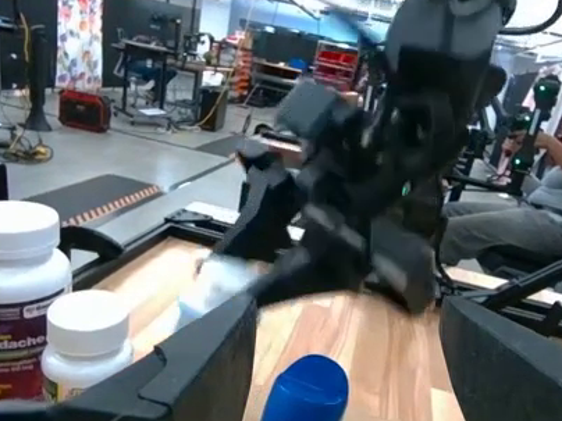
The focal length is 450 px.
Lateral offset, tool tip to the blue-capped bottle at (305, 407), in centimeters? 1.6 cm to the left.
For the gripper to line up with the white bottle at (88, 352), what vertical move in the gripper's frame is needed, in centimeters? 8.7 cm down.
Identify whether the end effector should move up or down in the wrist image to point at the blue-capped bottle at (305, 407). Down.
